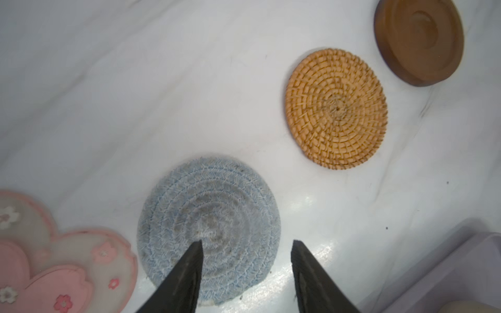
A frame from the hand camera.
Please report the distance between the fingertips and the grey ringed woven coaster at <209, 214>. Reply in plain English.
About 50 mm straight-line.

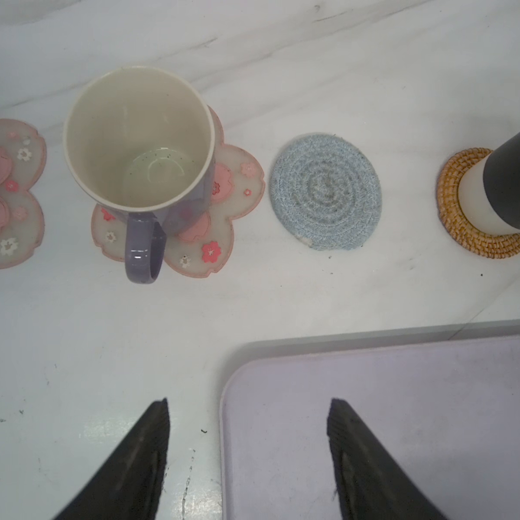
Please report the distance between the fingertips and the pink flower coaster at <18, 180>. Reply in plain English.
About 268 mm straight-line.

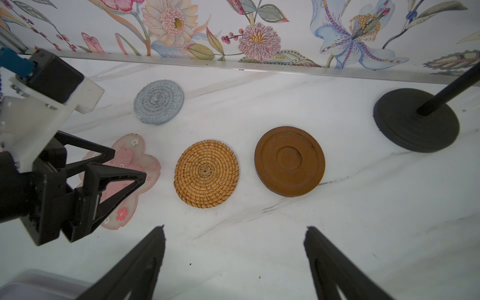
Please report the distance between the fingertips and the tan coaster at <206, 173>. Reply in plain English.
About 187 mm straight-line.

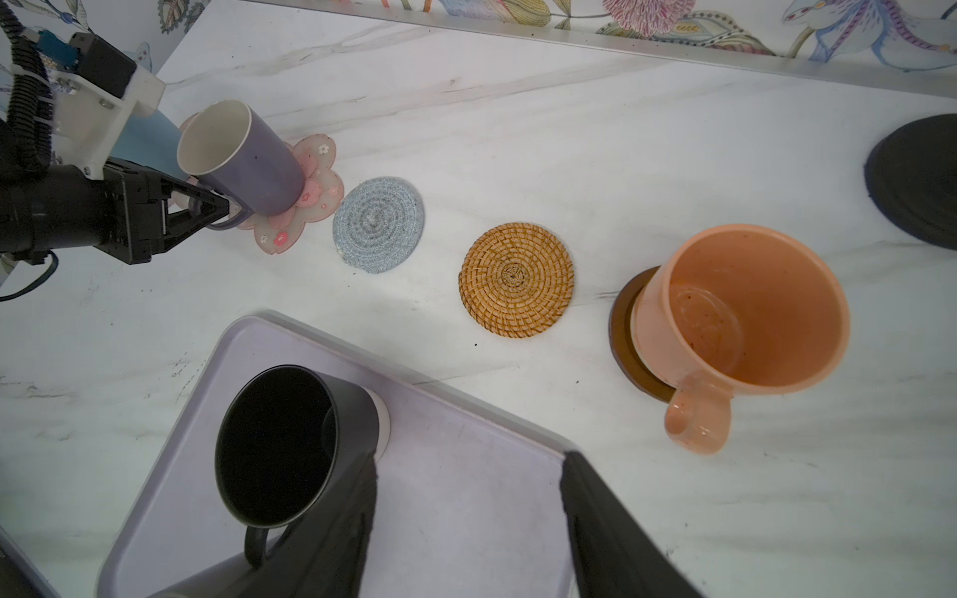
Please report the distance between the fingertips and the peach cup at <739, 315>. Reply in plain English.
About 260 mm straight-line.

